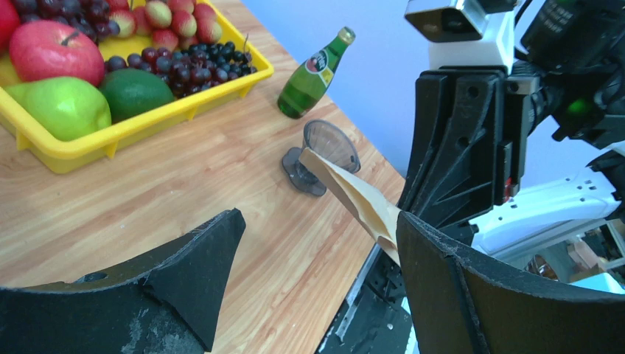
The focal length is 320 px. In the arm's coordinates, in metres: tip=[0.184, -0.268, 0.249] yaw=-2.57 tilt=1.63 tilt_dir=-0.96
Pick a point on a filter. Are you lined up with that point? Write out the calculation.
Filter: at (361, 199)
Where the gripper would land if lowered straight down: (172, 345)
Gap right in the picture ≈ 0.045 m
Gap up in the picture ≈ 0.042 m
Picture right, in the arm's axes = (cos(yaw), sin(yaw)) = (cos(-2.57), sin(-2.57)) = (-0.841, -0.541)
Picture up, in the arm's axes = (-sin(yaw), cos(yaw)) = (0.541, -0.841)
Move = gap right × picture right + gap up × picture up = 0.045 × (-0.841, -0.541) + 0.042 × (0.541, -0.841) = (-0.015, -0.060) m
Goal = tip + move = (0.184, -0.268) + (-0.015, -0.060) = (0.169, -0.328) m
Distance to move = √((-0.015)² + (-0.060)²) = 0.062 m
Lined up (within 0.02 m)? 0.062 ≥ 0.02, so no
